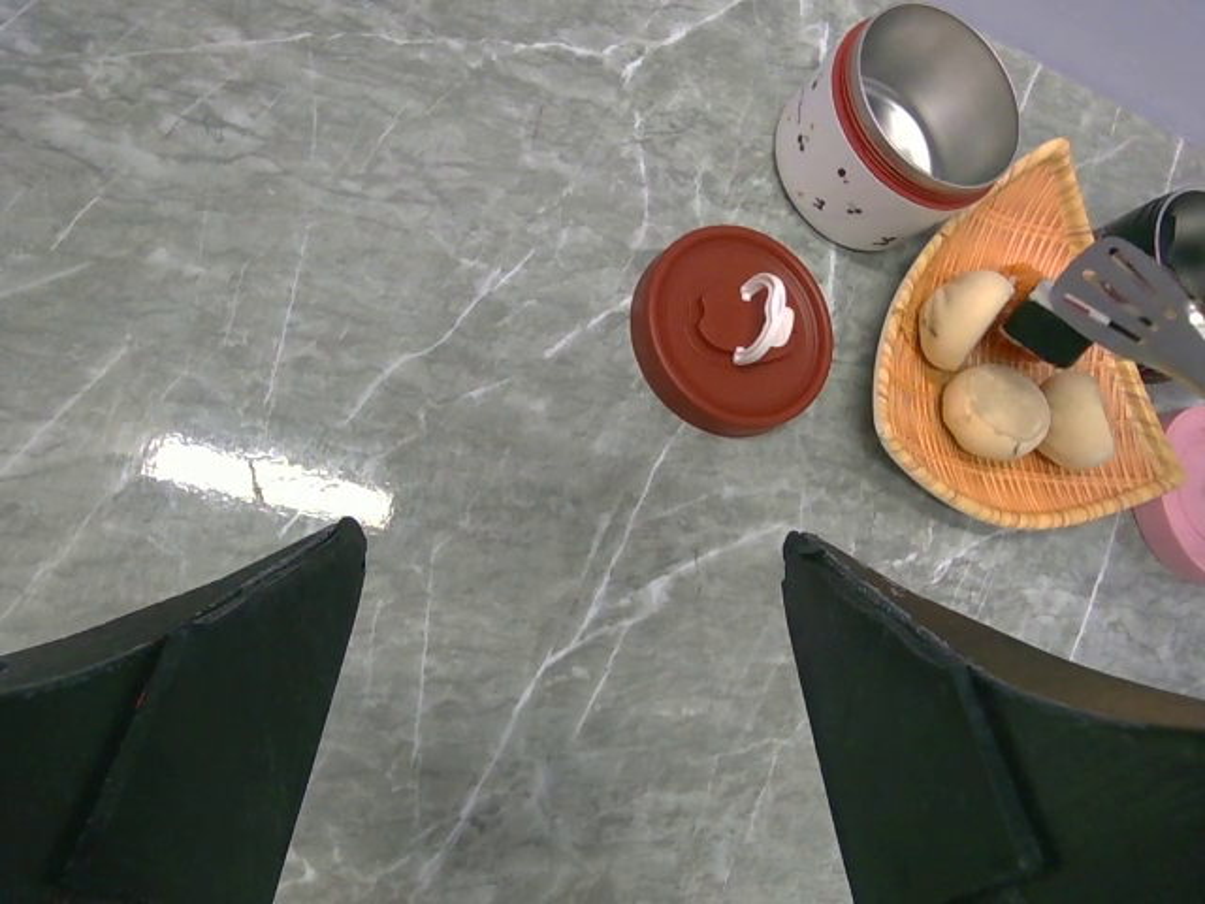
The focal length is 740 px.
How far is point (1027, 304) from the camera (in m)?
0.391
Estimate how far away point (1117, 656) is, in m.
0.465
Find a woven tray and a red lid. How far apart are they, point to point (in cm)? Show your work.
Woven tray: pixel (1027, 226), depth ≈ 45.3 cm
Red lid: pixel (691, 319), depth ≈ 38.6 cm
Difference in the image plane ≈ 22.8 cm
Depth difference = 45.3 − 38.6 = 6.7 cm
Total distance = √(difference in the image plane² + depth difference²) = √(22.8² + 6.7²) = 23.8 cm
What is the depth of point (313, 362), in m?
0.335
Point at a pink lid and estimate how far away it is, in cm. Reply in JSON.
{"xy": [1173, 518], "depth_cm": 47.6}
